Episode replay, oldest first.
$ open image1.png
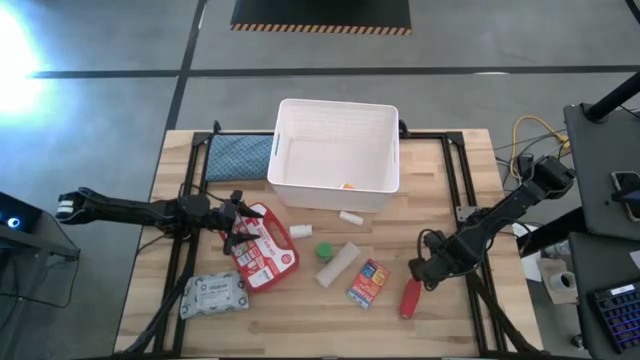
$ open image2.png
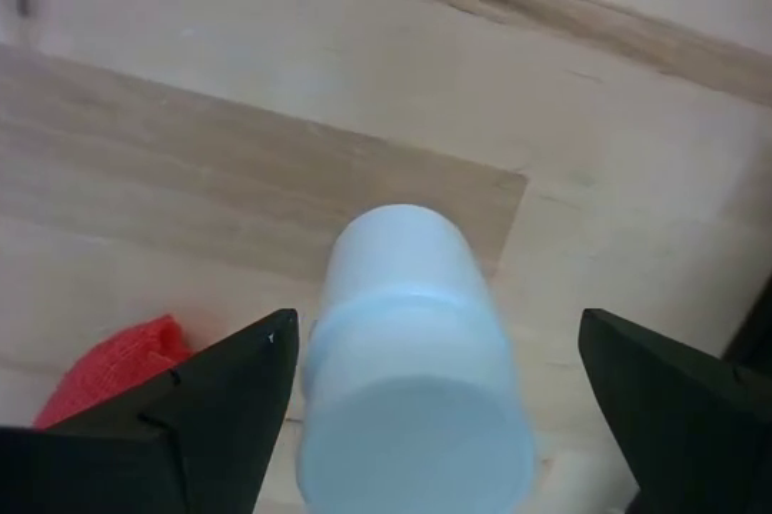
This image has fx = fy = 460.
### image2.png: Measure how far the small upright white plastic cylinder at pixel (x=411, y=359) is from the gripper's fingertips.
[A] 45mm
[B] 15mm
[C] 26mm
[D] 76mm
A

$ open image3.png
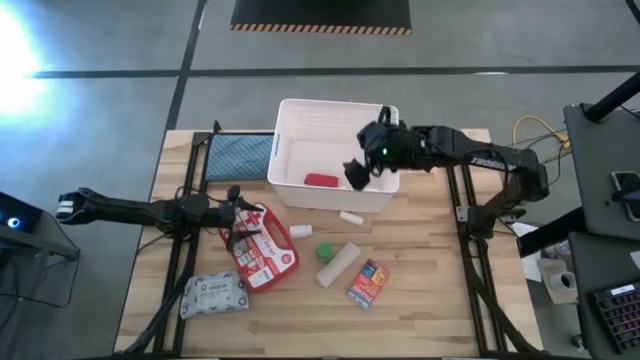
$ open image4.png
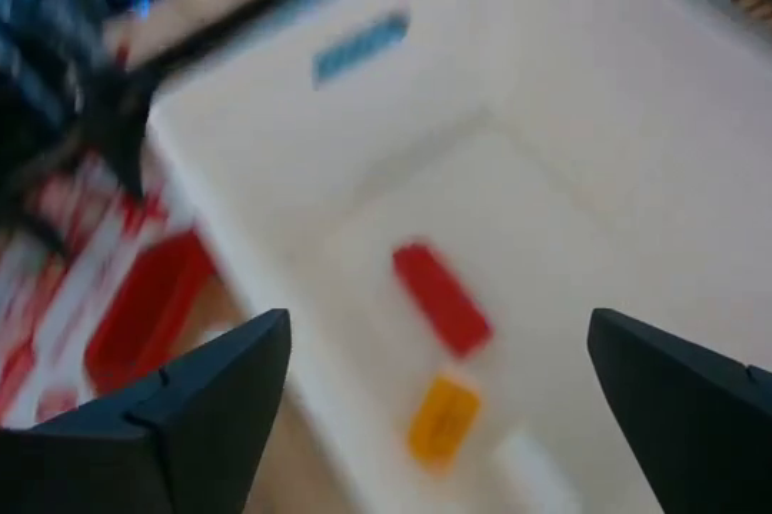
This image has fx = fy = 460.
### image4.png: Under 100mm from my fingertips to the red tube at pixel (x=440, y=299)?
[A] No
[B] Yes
A

